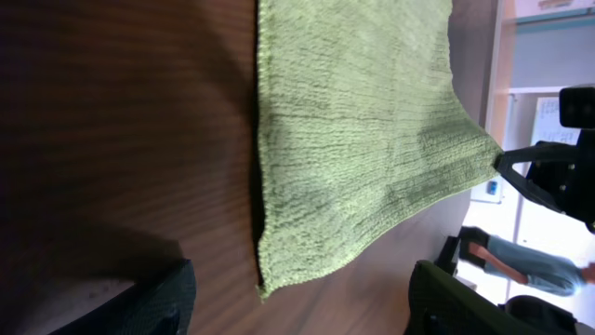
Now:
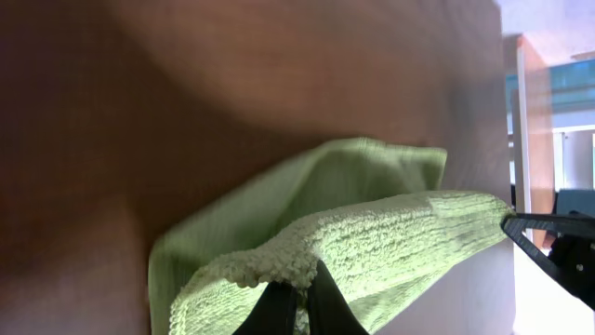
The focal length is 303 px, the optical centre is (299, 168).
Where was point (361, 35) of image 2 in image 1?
out of view
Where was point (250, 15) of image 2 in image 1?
out of view
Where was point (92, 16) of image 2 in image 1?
out of view
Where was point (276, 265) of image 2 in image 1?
moved
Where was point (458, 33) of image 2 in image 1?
out of view
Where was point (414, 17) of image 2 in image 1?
out of view
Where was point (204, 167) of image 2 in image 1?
out of view
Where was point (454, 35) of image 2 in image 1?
out of view
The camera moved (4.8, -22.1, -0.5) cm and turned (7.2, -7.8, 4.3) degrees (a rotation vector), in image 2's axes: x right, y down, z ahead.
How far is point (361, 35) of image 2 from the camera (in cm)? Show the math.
In image 1: out of view, so can't triangulate
Depth by eye ≈ 23.9 cm
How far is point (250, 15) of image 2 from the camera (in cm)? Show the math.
In image 1: out of view, so can't triangulate
Depth by eye ≈ 15.7 cm
